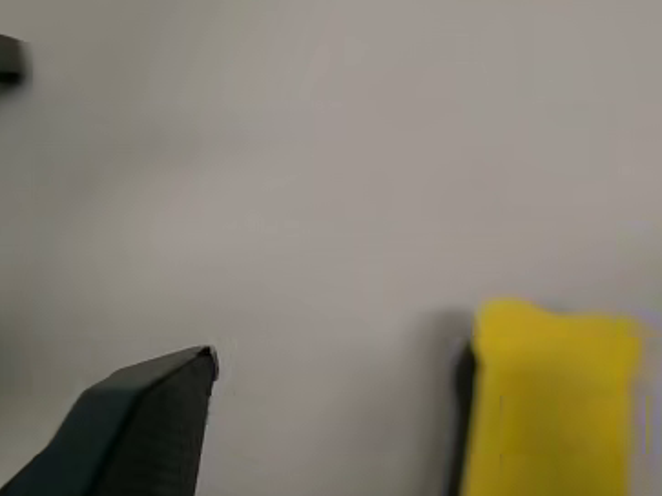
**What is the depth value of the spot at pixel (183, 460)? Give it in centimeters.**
It's roughly 8.7 cm from the lens.

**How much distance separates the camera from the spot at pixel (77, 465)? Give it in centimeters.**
6.6 cm.

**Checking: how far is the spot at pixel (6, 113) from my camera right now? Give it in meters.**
Somewhere near 0.199 m.

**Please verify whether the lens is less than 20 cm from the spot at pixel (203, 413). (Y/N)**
Y

